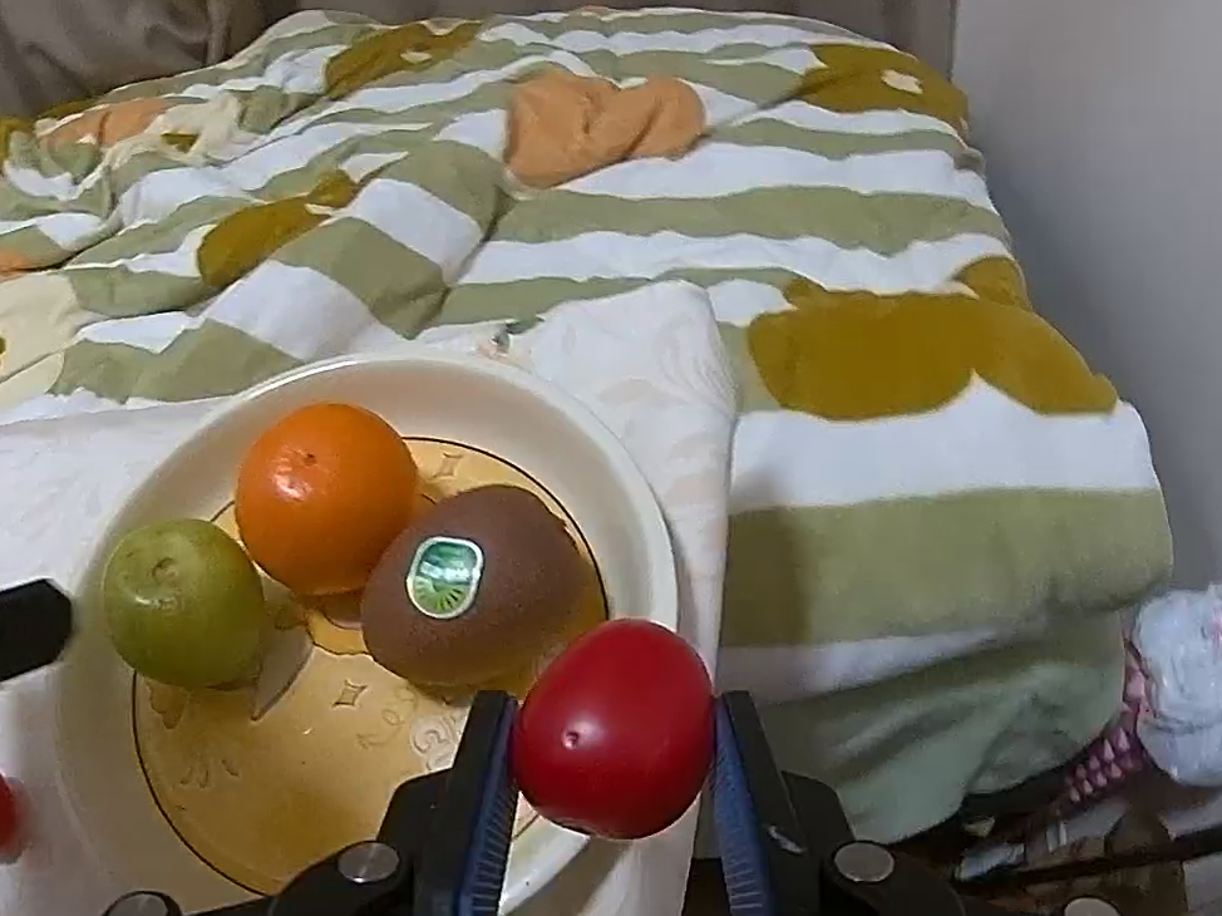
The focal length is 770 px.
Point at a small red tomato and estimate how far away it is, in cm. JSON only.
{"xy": [609, 750], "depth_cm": 10.5}
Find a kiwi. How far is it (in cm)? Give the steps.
Location: (477, 586)
Edges: (392, 672), (551, 512)
Apparent size = sqrt((551 - 392)^2 + (672 - 512)^2) = 226 px
Actual size ≈ 6.1 cm
Depth = focal length * actual size / apparent size = 770 * 6.1 / 226 = 20.8 cm
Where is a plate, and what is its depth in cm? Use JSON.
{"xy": [212, 807], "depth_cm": 19.9}
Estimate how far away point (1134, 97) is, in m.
0.54
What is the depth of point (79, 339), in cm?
64.9
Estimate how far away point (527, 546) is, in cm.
19.6
